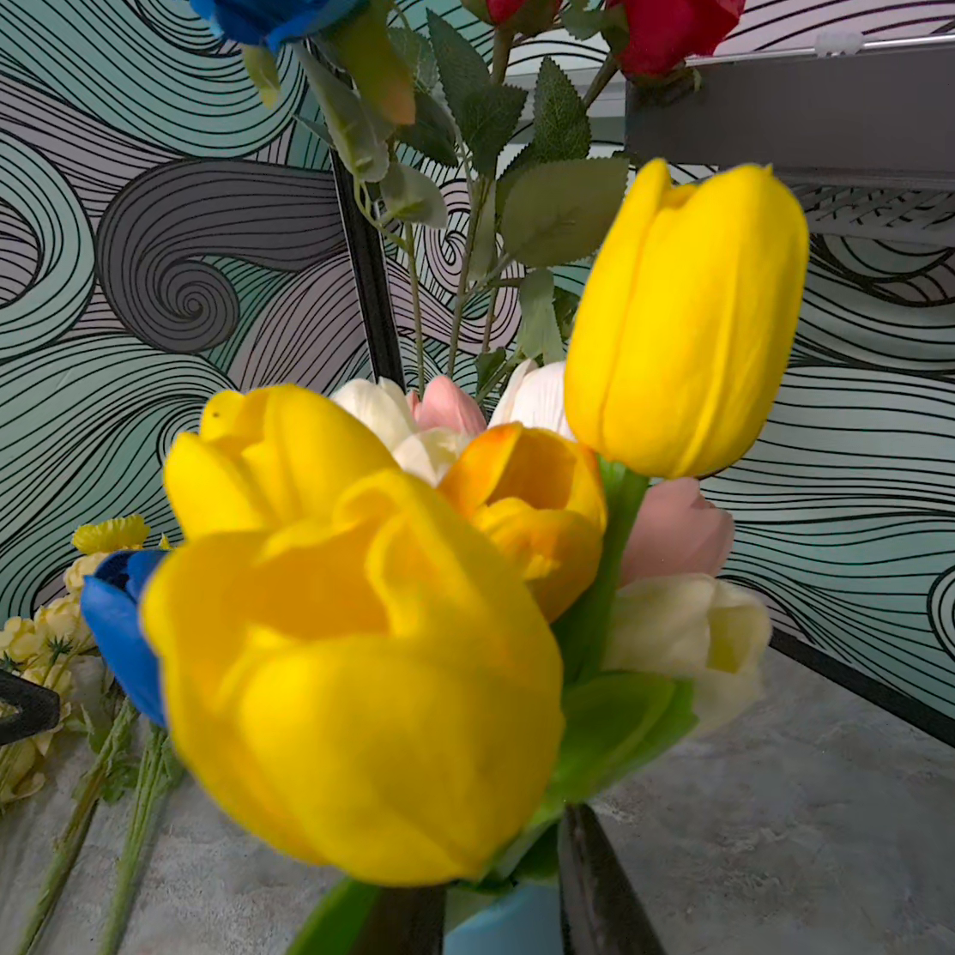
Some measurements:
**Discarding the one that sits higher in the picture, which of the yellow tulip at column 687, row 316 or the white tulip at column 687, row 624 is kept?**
the white tulip

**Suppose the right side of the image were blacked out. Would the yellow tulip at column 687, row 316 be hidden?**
yes

